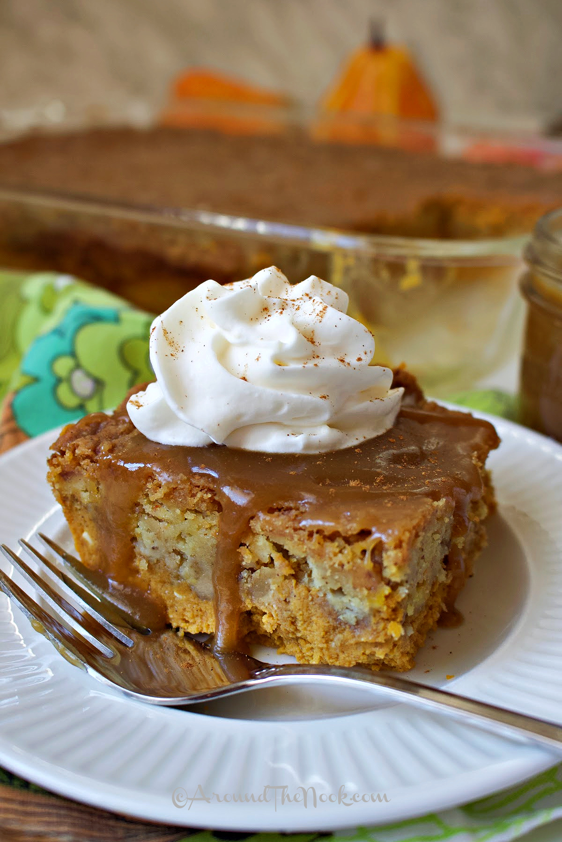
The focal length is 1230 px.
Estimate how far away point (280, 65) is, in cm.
68.3
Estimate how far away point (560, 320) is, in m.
0.292
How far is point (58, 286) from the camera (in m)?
0.359
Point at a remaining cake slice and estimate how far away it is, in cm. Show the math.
Pixel: (288, 530)
Endpoints: (66, 516), (484, 540)
Span in the image = sqrt((484 - 66)^2 + (540 - 516)^2) = 419 px
Physical span ≈ 7.8 cm
Depth = focal length * physical span / span in the image = 1230 * 7.8 / 419 = 22.9 cm
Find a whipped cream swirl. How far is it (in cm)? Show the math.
Pixel: (264, 370)
Endpoints: (152, 366), (390, 373)
Span in the image = sqrt((390 - 152)^2 + (373 - 366)^2) = 238 px
Physical span ≈ 4.6 cm
Depth = focal length * physical span / span in the image = 1230 * 4.6 / 238 = 23.8 cm
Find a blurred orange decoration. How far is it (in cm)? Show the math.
Pixel: (224, 105)
Endpoints: (172, 96), (284, 113)
Span in the image = sqrt((284 - 172)^2 + (113 - 96)^2) = 113 px
Physical span ≈ 5.3 cm
Depth = focal length * physical span / span in the image = 1230 * 5.3 / 113 = 57.7 cm
